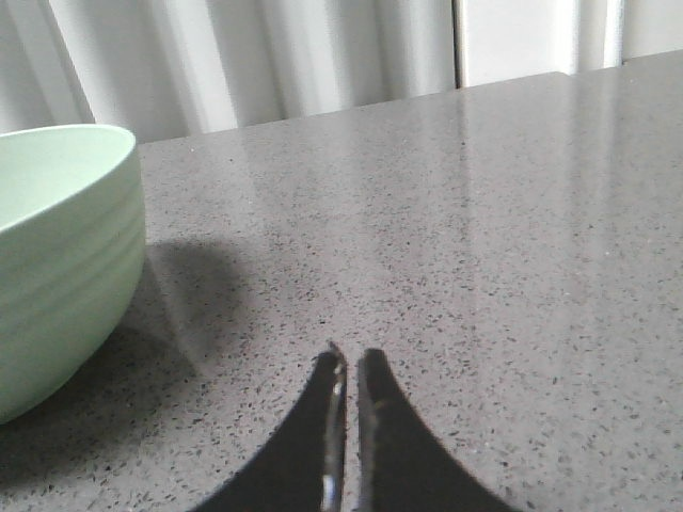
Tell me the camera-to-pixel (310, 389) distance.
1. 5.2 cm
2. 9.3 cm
2. 9.3 cm
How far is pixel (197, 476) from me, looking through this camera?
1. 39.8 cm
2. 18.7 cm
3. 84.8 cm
2. 18.7 cm
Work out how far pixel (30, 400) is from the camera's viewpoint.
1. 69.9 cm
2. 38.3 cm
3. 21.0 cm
3. 21.0 cm
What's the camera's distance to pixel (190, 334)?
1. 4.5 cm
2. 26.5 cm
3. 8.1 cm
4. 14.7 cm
2. 26.5 cm
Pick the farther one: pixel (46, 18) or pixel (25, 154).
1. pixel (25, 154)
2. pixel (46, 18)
2. pixel (46, 18)
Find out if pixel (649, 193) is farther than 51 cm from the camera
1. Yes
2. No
2. No
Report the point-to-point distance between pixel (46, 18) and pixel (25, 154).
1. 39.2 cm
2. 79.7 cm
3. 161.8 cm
1. 39.2 cm
